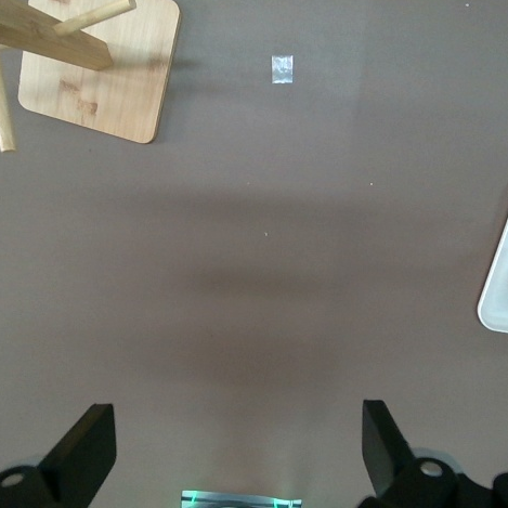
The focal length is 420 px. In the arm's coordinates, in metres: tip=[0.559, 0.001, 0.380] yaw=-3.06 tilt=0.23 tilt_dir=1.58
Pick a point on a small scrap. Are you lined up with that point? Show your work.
Small scrap: pixel (283, 69)
Where the gripper would land: (263, 205)
Error right in the image ≈ 0.026 m
Error up in the image ≈ 0.159 m
Image right, in the arm's axes = (cos(yaw), sin(yaw)) = (cos(-3.06), sin(-3.06)) = (-0.997, -0.082)
Image up, in the arm's axes = (-sin(yaw), cos(yaw)) = (0.082, -0.997)
Move = error right × image right + error up × image up = 0.026 × (-0.997, -0.082) + 0.159 × (0.082, -0.997) = (-0.013, -0.161) m
Goal = tip + move = (0.559, 0.001) + (-0.013, -0.161) = (0.546, -0.160) m
Distance to move = √((-0.013)² + (-0.161)²) = 0.162 m
Lined up (within 0.02 m)? 0.162 ≥ 0.02, so no
